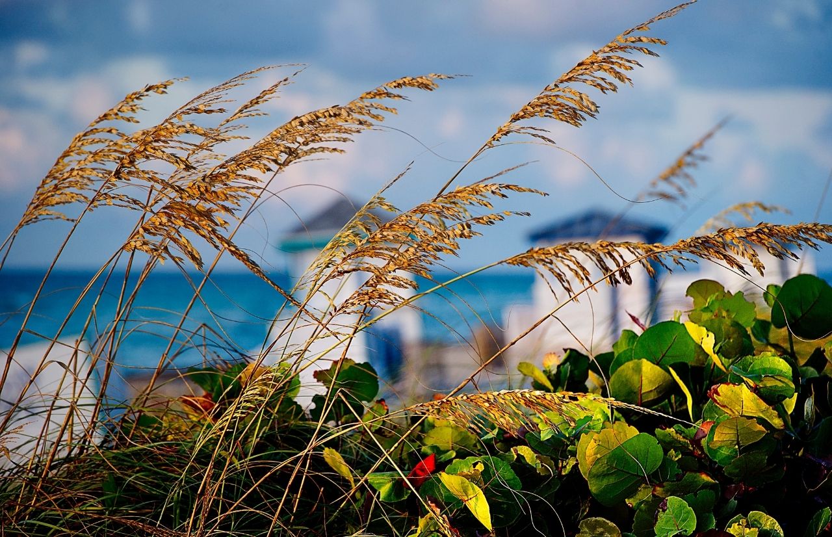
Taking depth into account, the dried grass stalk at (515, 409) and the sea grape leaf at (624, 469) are 0.2 metres apart.
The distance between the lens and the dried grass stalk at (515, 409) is 1.6 metres.
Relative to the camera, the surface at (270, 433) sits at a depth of 1.8 metres.
